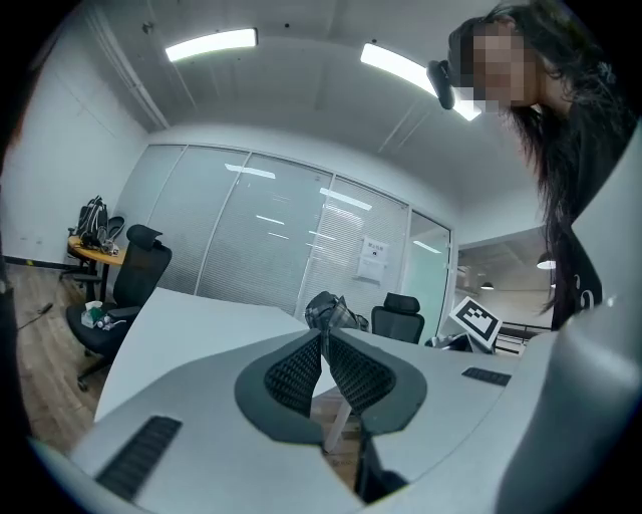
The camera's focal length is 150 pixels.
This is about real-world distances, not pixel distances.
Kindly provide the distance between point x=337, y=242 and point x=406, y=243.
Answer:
About 0.90 m.
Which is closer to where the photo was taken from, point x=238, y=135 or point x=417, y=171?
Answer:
Point x=238, y=135.
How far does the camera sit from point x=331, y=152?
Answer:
About 1.71 m.
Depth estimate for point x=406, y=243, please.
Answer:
About 1.73 m.
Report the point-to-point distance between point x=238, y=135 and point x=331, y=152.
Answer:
About 1.26 m.
